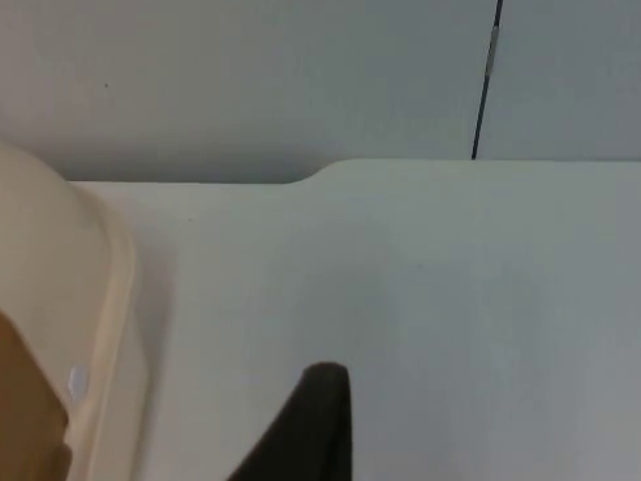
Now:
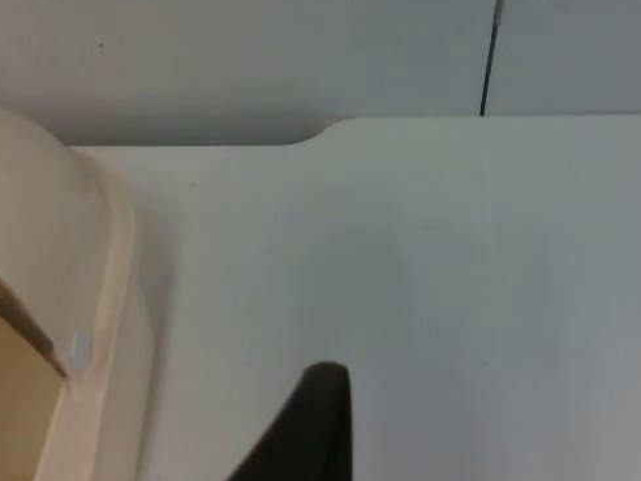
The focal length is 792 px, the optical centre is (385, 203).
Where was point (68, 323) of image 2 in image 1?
[66, 356]
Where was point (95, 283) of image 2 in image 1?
[94, 317]
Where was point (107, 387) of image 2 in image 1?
[102, 420]
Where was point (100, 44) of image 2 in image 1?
[105, 84]
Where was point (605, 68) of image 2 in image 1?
[593, 117]
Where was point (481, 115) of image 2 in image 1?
[473, 158]
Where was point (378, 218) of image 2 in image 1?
[370, 257]
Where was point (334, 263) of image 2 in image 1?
[326, 301]
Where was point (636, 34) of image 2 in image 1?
[623, 85]
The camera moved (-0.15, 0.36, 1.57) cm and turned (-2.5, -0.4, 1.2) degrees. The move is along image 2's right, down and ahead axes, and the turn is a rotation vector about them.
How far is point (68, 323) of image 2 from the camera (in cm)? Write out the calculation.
In image 1: (66, 356)
Lens distortion: small
With the camera's turn undone = (66, 356) rotated by (2.5, 0.4, -1.2) degrees = (78, 327)
Disparity in x = 78 - 68 = 10 px
Pixels from centre = 78 - 385 = -307 px
Depth = (focal length * move right - pixels from centre * move ahead) / disparity = (792 * (-0.15) - (-307) * 1.57) / 10 = (-118.8 - (-481.99)) / 10 = 363.19 / 10 = 36.3 cm
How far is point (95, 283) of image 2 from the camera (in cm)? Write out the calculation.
In image 1: (94, 317)
Lens distortion: small
With the camera's turn undone = (94, 317) rotated by (2.5, 0.4, -1.2) degrees = (104, 288)
Disparity in x = 104 - 95 = 9 px, too small to triangulate
Estimated depth ~ 39.8 cm
